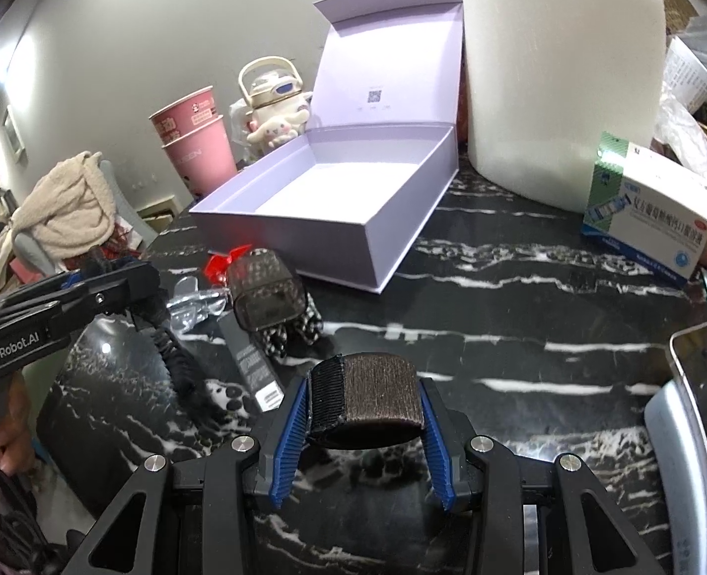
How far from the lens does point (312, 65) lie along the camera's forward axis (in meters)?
0.544

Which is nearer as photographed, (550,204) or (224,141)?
(550,204)

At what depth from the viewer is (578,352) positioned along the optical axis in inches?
5.78

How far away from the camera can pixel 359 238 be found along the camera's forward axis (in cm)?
19.4

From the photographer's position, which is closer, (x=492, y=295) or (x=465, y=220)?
(x=492, y=295)

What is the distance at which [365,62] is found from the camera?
13.75 inches

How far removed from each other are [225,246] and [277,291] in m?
0.159

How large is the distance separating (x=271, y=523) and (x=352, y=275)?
6.73 inches

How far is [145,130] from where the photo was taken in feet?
2.419

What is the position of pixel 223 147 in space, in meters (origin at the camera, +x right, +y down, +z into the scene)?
(-0.160, -0.172, 0.324)

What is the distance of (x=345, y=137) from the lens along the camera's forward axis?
386mm

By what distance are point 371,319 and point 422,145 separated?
24.9 centimetres

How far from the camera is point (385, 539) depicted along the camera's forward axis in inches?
4.13

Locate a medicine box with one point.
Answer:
(651, 213)

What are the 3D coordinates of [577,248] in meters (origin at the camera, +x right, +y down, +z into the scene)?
(0.189, -0.036, 0.208)

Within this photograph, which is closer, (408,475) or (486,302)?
(408,475)

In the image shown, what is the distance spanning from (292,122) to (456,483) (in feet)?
1.463

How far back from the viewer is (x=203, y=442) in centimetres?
16.0
